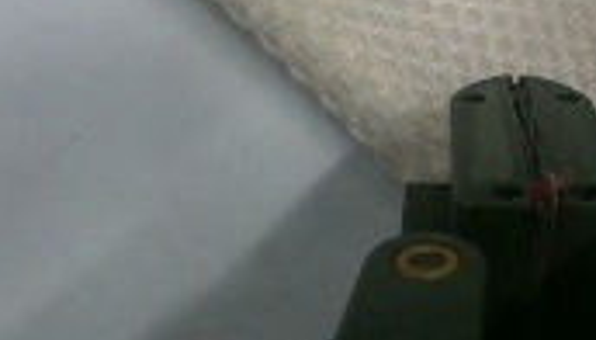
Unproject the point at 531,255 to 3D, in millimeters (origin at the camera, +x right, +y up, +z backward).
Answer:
(24, -9, -75)

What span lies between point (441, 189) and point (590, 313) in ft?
0.075

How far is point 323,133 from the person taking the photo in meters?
0.118

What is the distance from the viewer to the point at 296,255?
4.42 inches

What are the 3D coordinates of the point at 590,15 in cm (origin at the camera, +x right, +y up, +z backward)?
(5.1, 2.7, -12.4)

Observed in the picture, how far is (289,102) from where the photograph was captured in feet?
0.390

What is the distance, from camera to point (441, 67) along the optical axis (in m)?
0.119

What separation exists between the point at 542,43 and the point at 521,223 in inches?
2.27

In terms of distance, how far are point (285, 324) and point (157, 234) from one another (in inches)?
0.87

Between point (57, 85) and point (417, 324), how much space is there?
7.6 cm

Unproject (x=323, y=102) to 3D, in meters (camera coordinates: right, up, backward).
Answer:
(0.004, 0.011, -0.118)

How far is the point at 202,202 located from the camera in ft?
0.374

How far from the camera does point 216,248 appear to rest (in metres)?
0.112

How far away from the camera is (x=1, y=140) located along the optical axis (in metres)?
0.116

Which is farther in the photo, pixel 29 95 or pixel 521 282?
pixel 29 95

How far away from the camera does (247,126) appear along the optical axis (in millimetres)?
118

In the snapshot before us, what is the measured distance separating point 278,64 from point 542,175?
53mm

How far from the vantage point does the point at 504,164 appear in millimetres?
81

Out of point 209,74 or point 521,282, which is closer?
point 521,282

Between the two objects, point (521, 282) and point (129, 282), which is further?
point (129, 282)

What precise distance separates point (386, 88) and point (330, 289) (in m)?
0.032
